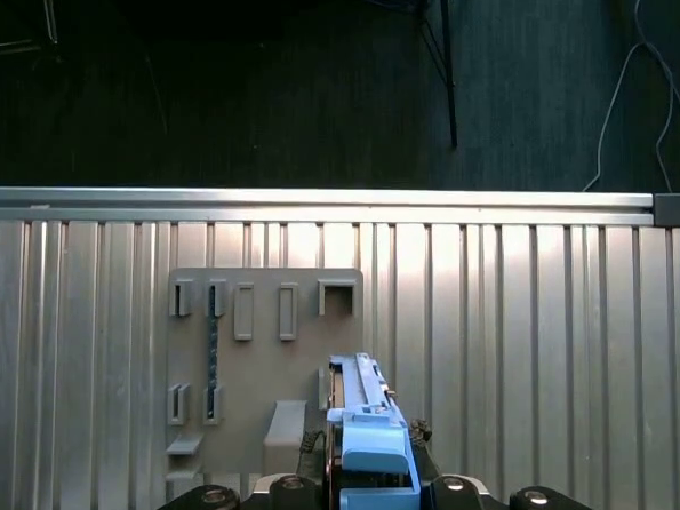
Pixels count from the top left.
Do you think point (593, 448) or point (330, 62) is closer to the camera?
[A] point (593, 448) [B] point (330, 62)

A

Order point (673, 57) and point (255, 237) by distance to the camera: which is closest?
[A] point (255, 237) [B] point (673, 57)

A

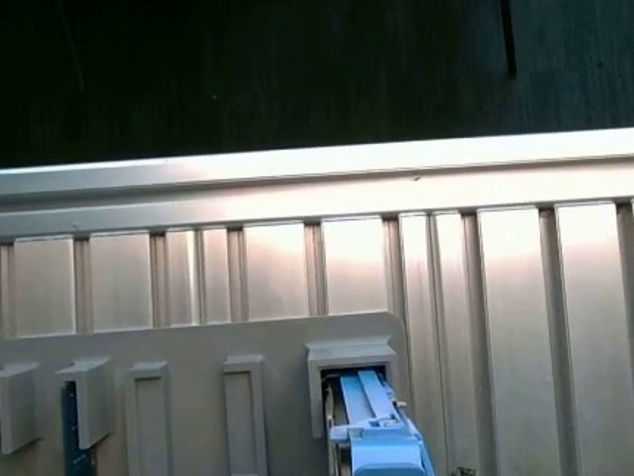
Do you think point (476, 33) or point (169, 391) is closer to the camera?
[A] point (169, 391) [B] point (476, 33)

A

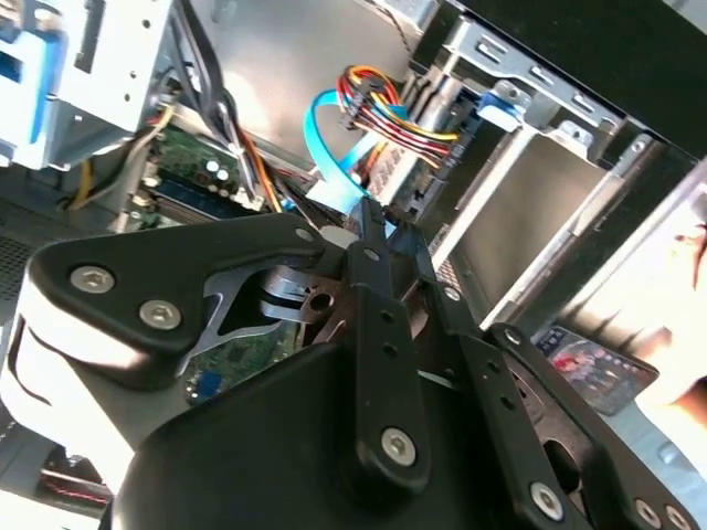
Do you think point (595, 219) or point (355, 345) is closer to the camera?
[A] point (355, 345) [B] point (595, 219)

A

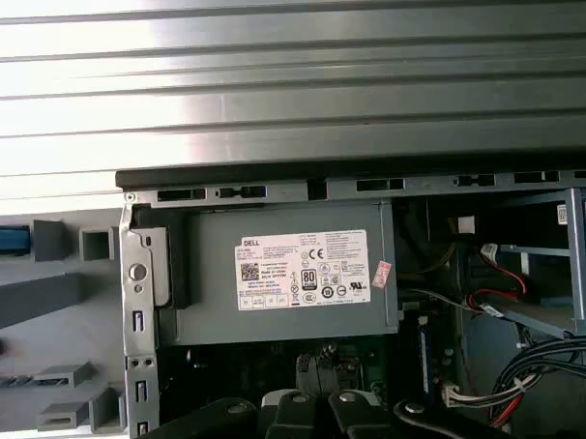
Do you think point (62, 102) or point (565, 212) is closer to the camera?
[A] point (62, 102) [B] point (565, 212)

B

